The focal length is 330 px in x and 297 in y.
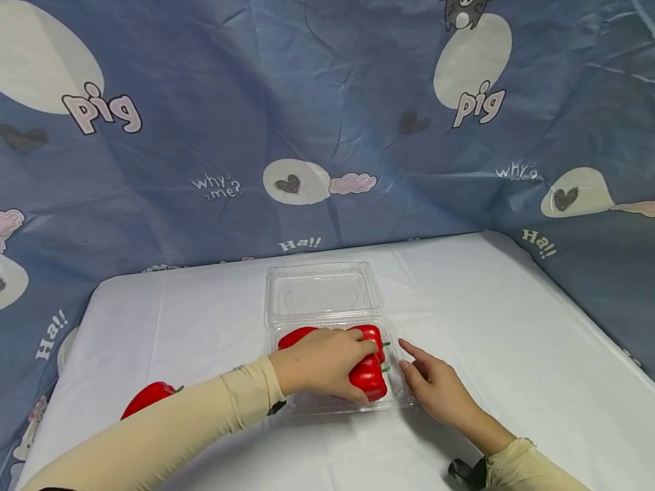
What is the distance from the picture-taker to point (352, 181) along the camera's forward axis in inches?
23.50

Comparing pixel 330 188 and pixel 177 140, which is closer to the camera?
pixel 177 140

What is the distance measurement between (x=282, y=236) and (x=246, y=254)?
10.6 centimetres

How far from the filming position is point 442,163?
25.90 inches

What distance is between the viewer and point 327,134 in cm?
51.3

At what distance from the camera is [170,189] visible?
57.6cm

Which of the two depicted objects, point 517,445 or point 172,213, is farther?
point 172,213

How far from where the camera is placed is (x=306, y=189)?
600mm

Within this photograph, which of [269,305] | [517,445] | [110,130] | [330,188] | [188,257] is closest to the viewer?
[517,445]

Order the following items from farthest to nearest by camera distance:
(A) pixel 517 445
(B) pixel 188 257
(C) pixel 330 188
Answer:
(B) pixel 188 257, (C) pixel 330 188, (A) pixel 517 445

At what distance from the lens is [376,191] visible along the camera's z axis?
2.093 feet

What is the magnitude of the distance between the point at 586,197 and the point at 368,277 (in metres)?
0.419

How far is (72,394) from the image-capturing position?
51.4cm

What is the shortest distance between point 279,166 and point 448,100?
30.3 centimetres

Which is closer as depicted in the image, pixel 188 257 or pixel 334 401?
pixel 334 401

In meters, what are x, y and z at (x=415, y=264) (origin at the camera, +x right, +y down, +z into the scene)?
(0.204, 0.049, 0.775)

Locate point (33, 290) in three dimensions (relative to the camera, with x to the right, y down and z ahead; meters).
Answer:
(-0.471, 0.081, 0.502)

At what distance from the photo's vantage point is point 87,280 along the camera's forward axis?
65.3cm

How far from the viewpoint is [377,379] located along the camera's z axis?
0.465 metres

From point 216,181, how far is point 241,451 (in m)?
0.478

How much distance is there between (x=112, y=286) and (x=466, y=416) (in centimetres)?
70.6

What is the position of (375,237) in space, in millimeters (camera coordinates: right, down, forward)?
(114, -23, 790)

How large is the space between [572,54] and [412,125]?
0.257 m
